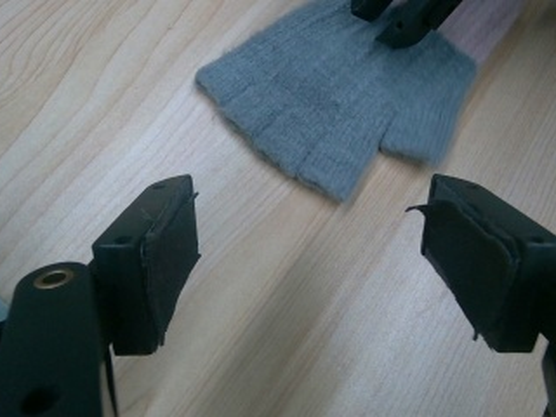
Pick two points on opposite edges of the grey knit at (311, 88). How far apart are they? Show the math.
Actual size ~ 11.5 cm
Edge pixels: (224, 56), (449, 139)
Apparent size = sqrt((449 - 224)**2 + (139 - 56)**2) = 240 px
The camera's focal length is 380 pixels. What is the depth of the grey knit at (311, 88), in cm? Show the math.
Depth = focal length * actual size / apparent size = 380 * 11.5 / 240 = 18.2 cm
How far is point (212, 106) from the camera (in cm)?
18.0
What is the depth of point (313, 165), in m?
0.164
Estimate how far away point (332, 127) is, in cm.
17.2
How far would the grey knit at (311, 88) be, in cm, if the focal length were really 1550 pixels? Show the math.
Depth = focal length * actual size / apparent size = 1550 * 11.5 / 240 = 74.3 cm
